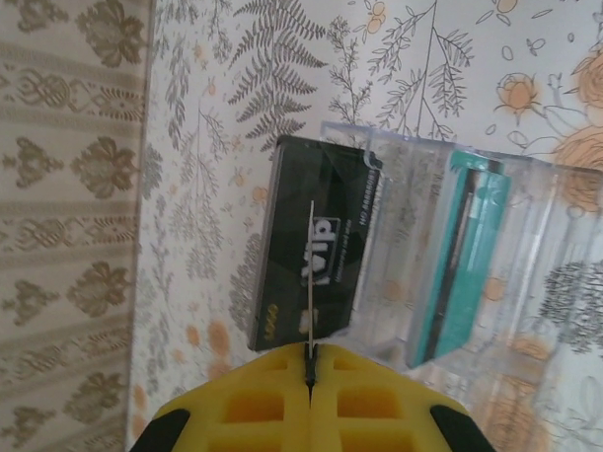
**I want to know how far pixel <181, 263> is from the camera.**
Around 39 cm.

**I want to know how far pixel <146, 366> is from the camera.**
Around 44 cm.

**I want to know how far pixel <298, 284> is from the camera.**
Around 16 cm.

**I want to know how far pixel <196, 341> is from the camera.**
Around 38 cm.

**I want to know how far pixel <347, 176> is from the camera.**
Around 16 cm.

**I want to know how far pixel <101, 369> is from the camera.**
Around 47 cm.

